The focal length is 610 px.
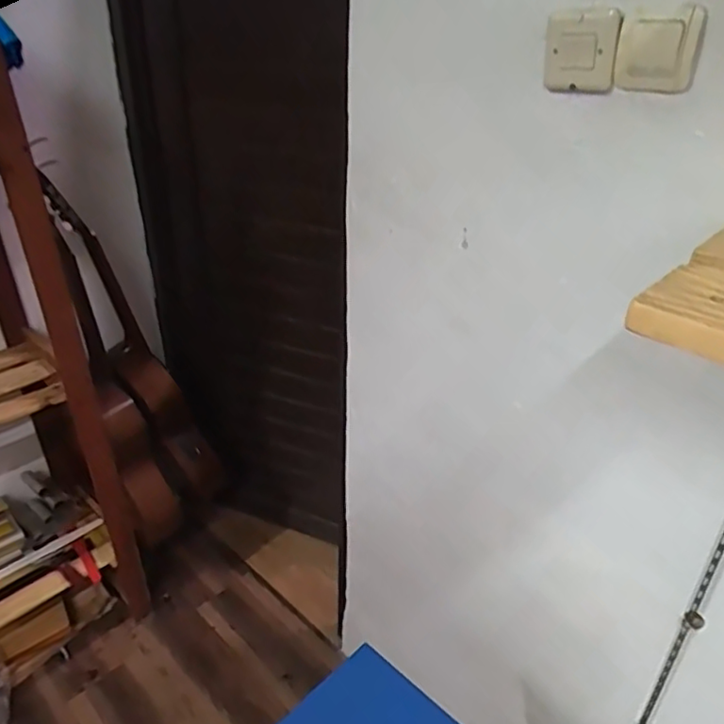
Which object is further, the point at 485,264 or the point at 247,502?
the point at 247,502

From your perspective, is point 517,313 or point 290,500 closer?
point 517,313

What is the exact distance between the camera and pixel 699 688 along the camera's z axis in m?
0.95

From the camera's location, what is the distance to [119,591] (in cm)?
182.1

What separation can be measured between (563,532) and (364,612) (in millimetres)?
681

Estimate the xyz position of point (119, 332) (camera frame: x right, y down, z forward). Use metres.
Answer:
(-0.645, -0.079, 1.624)

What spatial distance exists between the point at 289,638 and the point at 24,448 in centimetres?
89.6

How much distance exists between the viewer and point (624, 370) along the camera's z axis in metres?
0.83

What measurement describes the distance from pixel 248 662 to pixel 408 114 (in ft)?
4.83

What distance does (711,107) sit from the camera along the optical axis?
2.093 ft

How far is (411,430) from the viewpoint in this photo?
1.20 meters

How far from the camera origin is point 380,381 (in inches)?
47.40

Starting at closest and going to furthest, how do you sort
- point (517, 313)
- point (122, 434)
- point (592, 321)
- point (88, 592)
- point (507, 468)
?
point (592, 321)
point (517, 313)
point (507, 468)
point (122, 434)
point (88, 592)

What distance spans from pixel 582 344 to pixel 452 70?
1.731 feet

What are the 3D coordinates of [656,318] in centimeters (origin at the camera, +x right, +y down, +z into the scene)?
(20.0, -3.0, 41.7)

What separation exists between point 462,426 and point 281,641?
3.193ft

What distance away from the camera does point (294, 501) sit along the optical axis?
7.003 feet

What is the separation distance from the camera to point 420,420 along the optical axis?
118.3 cm

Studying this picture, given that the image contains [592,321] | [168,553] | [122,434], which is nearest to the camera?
[592,321]

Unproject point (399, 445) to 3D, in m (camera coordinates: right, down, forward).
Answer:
(0.075, 0.168, 1.234)

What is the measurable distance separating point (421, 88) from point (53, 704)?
171.1 centimetres

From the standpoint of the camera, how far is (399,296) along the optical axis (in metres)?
1.09

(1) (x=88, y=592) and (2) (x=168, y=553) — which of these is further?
(2) (x=168, y=553)
